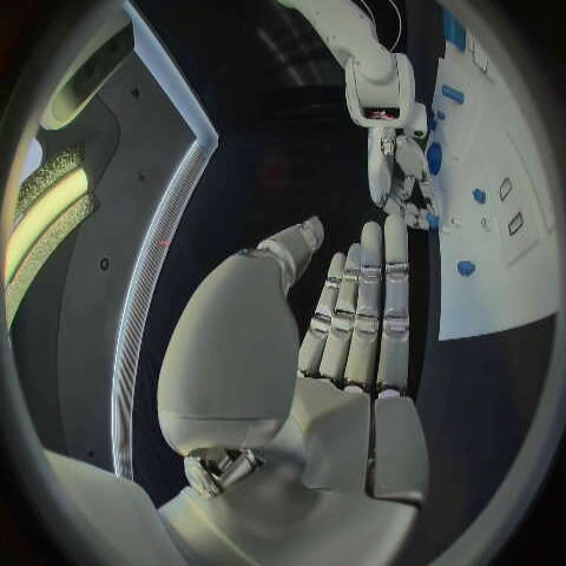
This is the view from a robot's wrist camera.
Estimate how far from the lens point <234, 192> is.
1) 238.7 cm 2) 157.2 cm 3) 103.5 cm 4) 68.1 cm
3)
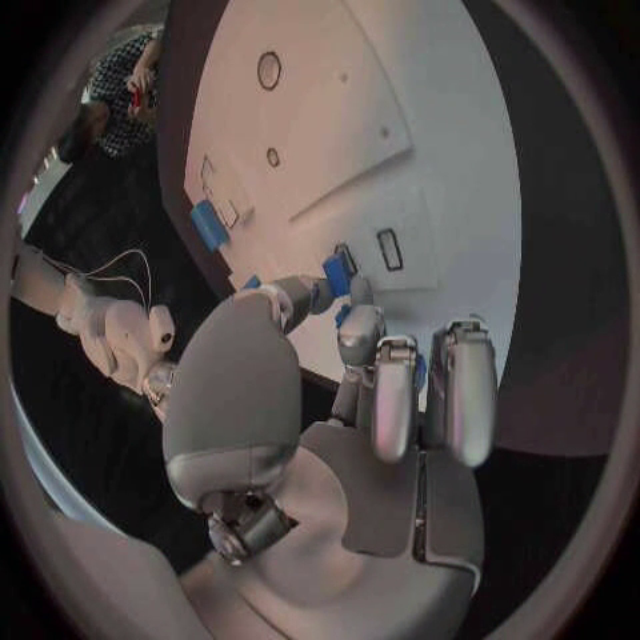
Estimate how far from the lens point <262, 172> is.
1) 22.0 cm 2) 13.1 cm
2)
